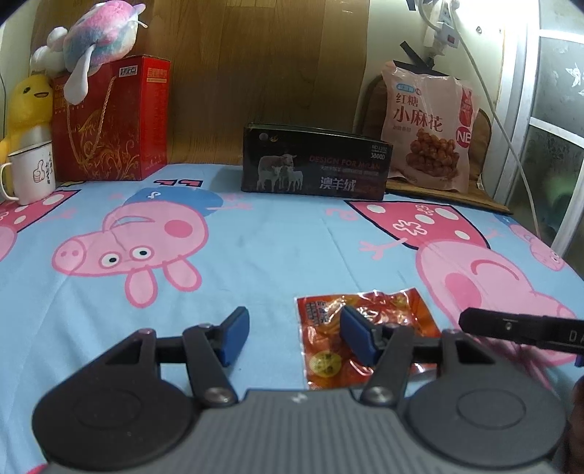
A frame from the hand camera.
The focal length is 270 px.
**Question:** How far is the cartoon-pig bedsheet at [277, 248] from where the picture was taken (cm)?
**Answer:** 23.3

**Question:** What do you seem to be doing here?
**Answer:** Reaching for a folded cloth

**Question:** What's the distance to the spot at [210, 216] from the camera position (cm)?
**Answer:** 26.9

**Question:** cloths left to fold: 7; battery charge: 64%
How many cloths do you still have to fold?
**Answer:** 7 cloths

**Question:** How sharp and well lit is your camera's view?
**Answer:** Fairly sharp and evenly lit

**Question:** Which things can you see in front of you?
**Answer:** Folded red patterned cloth, white mug, plush toys, red box, dark box, snack bag, cartoon-print sheet

